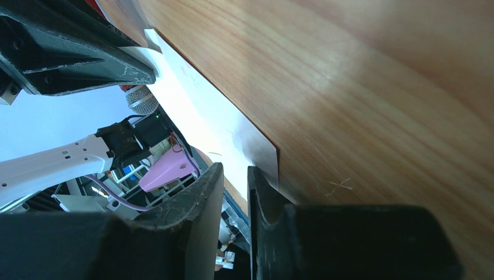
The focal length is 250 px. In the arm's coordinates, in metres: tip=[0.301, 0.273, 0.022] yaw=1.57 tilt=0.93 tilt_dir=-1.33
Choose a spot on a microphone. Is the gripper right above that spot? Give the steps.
Microphone: at (143, 103)
Where the gripper would land: (245, 160)
Error right in the picture ≈ -0.244 m
Error up in the picture ≈ -0.178 m (measured parallel to the ground, though from here the point appears above the landing spot)
Picture right, in the arm's axes = (cos(yaw), sin(yaw)) = (cos(1.57), sin(1.57)) = (0.001, 1.000)
Picture up, in the arm's axes = (-sin(yaw), cos(yaw)) = (-1.000, 0.001)
Move = error right × picture right + error up × picture up = -0.244 × (0.001, 1.000) + (-0.178) × (-1.000, 0.001) = (0.178, -0.244) m
New position = tip + move = (0.301, 0.273) + (0.178, -0.244) = (0.479, 0.029) m
Distance to move = √(0.178² + (-0.244)²) = 0.302 m
Lined up (within 0.02 m)? 0.302 ≥ 0.02, so no
